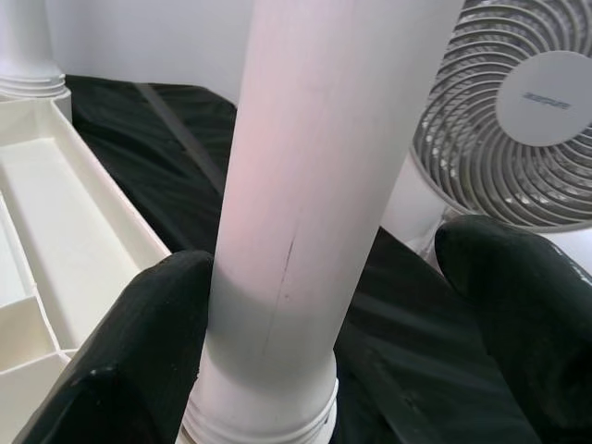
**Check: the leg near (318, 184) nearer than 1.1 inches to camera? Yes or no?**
no

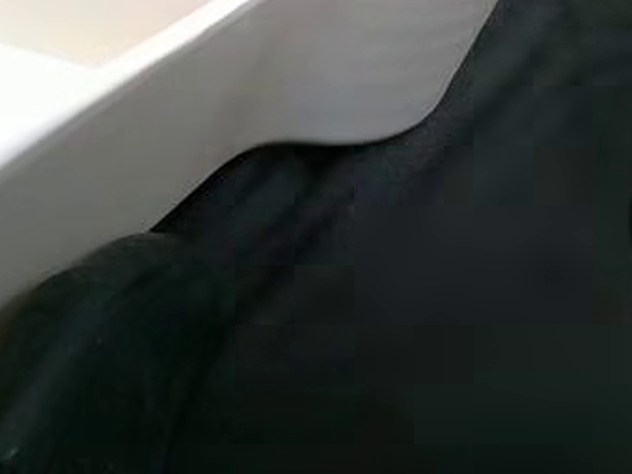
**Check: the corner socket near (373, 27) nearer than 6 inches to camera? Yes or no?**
yes

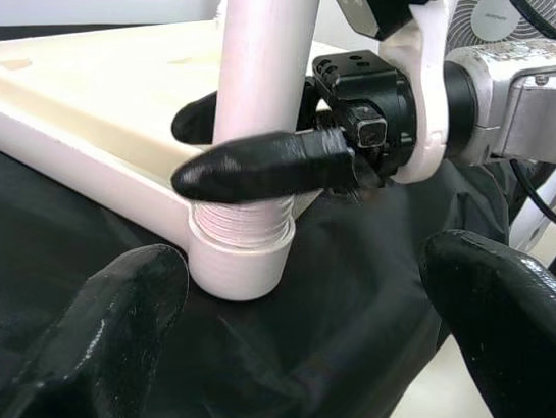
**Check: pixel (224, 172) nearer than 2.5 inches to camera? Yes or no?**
no

